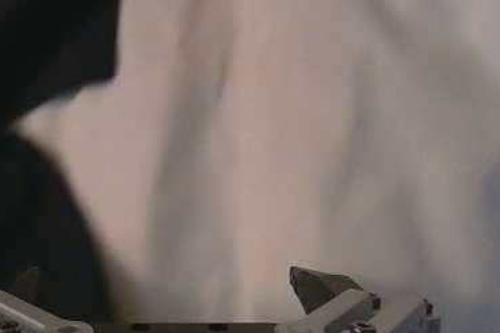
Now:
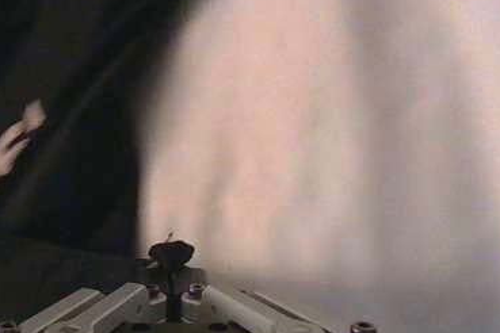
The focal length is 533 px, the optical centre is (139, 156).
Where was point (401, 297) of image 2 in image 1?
out of view
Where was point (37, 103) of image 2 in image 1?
out of view
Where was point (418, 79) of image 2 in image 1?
[199, 287]
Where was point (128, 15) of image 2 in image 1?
out of view
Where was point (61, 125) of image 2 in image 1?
out of view
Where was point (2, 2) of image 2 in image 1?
out of view
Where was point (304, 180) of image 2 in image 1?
out of view
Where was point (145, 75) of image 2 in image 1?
out of view
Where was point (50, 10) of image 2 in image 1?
out of view
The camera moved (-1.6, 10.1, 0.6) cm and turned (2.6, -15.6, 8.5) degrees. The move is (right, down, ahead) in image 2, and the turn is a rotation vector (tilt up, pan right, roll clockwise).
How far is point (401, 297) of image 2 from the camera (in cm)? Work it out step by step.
Same point in image 1: out of view, so can't triangulate
Depth by eye ≈ 20.6 cm
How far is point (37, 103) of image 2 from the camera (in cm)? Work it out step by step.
Same point in image 1: out of view, so can't triangulate
Depth by eye ≈ 40.2 cm
